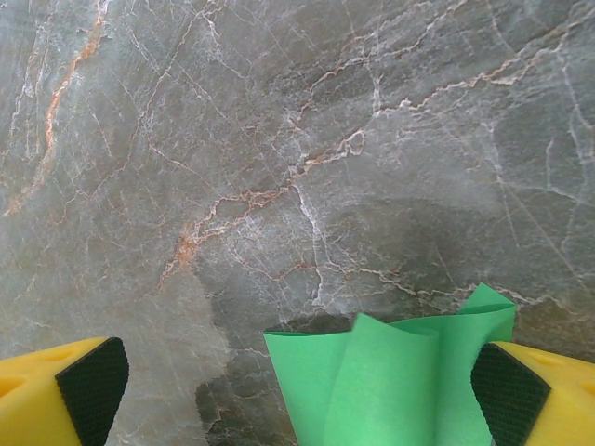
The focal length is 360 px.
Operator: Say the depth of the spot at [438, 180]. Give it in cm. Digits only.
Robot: 9.1
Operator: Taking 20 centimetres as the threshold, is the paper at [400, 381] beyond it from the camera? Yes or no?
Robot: No.
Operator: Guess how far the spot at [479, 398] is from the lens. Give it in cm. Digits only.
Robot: 9.4
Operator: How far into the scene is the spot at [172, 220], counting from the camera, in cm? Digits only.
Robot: 15.0
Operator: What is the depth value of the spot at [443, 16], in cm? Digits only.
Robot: 8.3
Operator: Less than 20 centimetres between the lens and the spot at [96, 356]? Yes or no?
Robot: Yes.
